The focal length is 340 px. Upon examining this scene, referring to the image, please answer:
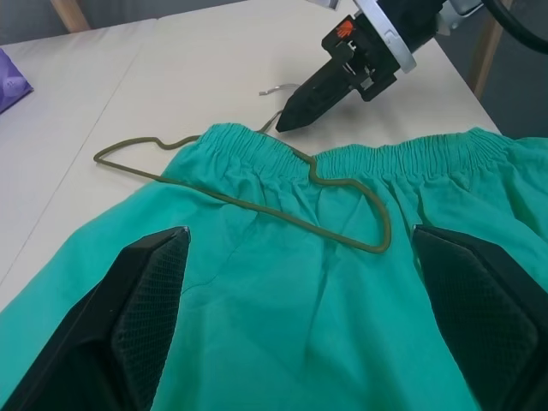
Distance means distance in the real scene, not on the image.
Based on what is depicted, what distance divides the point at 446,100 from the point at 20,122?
46.1 cm

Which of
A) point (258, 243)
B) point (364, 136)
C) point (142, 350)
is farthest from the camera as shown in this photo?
point (364, 136)

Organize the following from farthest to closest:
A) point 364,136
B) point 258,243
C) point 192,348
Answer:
point 364,136, point 258,243, point 192,348

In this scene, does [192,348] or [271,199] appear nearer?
[192,348]

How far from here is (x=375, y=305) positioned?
160 mm

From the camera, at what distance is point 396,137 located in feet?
0.83

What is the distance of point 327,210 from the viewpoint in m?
0.21

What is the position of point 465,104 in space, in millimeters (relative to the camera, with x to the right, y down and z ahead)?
(154, -83, 268)

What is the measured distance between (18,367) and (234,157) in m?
0.17

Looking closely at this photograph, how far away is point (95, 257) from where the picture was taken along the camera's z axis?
0.698 ft

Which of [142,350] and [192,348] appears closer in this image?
[142,350]

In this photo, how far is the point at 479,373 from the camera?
72mm

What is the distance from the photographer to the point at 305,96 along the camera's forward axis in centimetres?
25.4

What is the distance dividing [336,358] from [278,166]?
134 millimetres

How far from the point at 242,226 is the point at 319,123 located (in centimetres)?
12.3

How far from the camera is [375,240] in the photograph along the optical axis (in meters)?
0.19

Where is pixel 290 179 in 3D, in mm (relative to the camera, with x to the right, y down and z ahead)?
(12, -19, 233)

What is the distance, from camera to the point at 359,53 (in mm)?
229

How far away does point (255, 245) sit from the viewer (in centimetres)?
20.4

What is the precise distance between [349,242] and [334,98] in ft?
0.39

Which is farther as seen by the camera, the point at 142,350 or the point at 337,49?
the point at 337,49

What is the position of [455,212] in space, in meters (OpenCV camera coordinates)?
(0.103, 0.003, 0.191)

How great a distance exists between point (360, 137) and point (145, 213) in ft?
0.55
